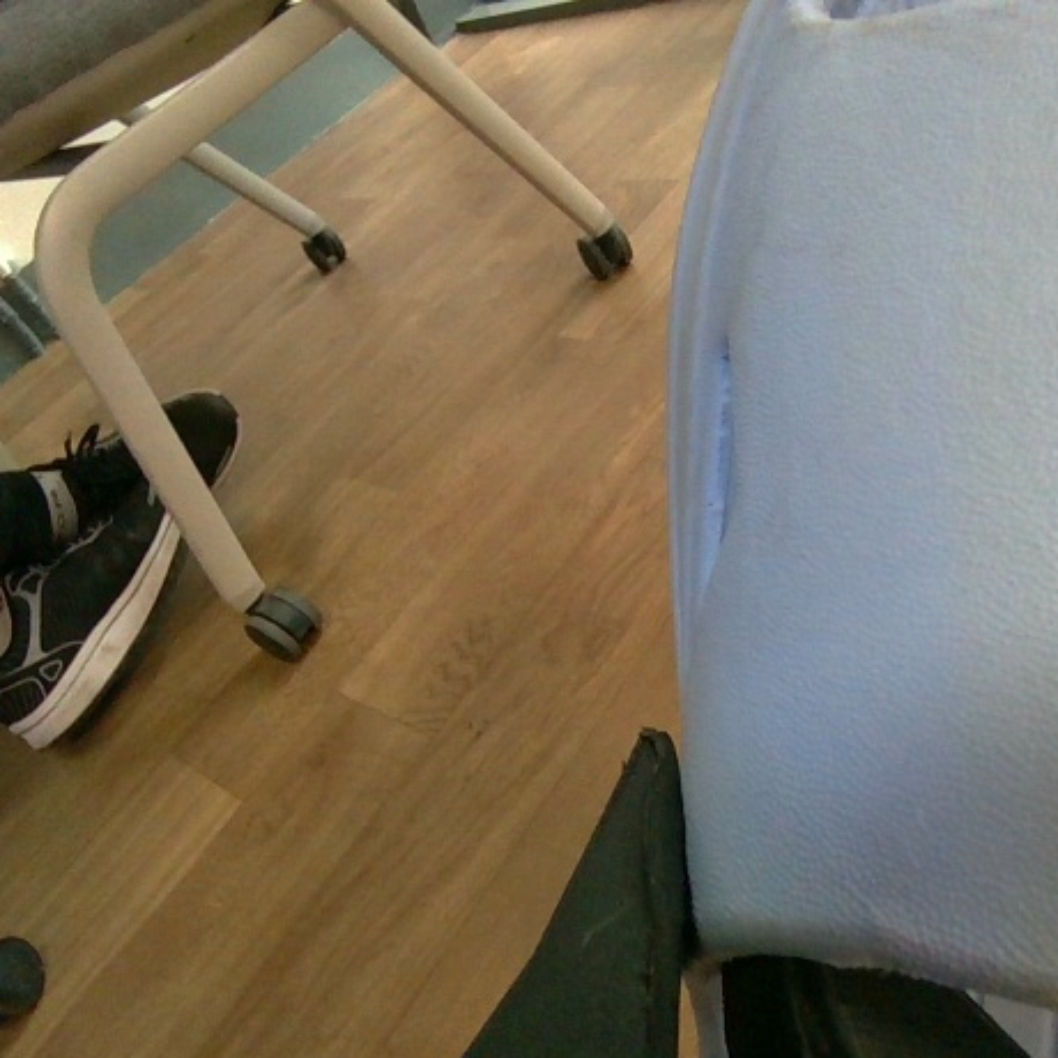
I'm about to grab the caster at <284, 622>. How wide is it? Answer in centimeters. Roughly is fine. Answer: 6
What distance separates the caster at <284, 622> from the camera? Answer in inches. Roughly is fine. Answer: 31
